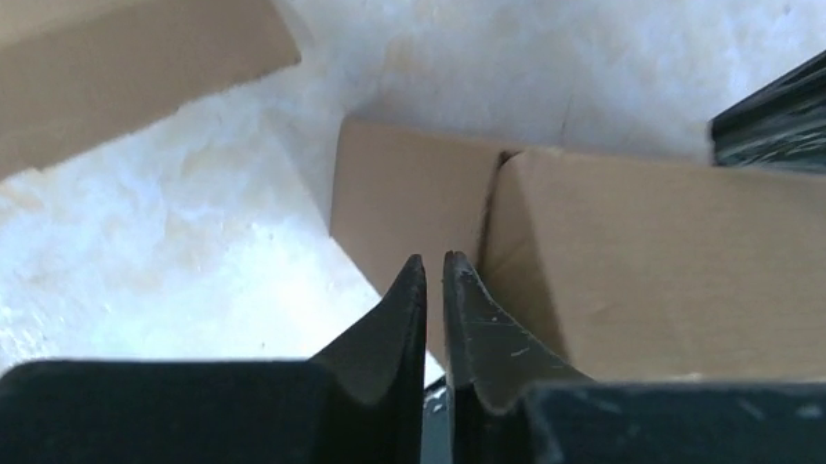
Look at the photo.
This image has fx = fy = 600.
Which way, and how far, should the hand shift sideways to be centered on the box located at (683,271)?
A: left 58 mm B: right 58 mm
B
